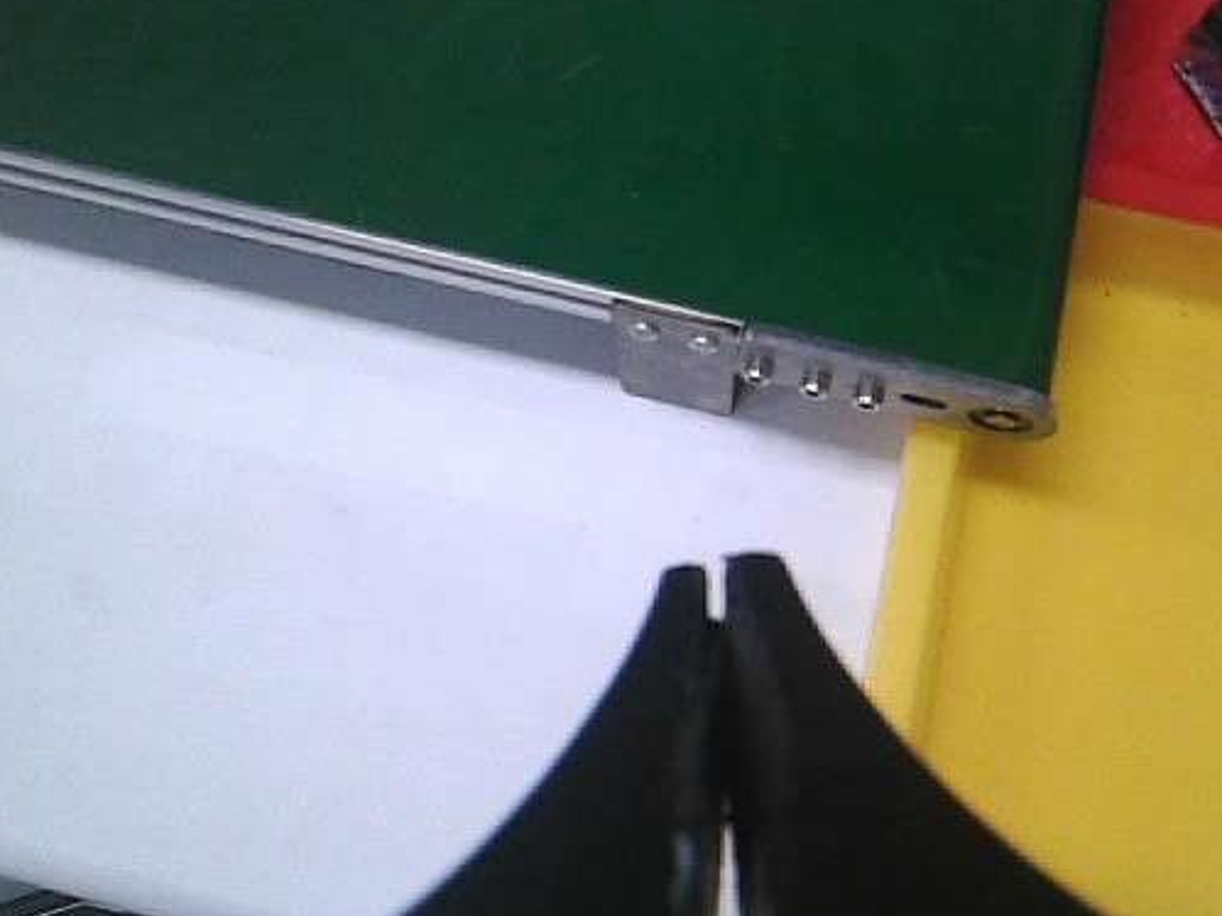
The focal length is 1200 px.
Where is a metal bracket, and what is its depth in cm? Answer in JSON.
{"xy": [674, 353], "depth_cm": 31.6}
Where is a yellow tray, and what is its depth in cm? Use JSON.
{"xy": [1191, 630], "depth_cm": 33.9}
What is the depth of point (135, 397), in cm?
35.9
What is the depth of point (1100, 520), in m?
0.350
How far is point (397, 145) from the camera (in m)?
0.311
